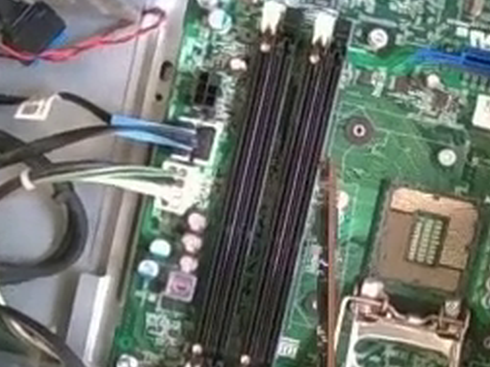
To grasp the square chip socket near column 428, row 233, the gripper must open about 3.9 cm.
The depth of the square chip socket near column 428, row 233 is 32.4 cm.
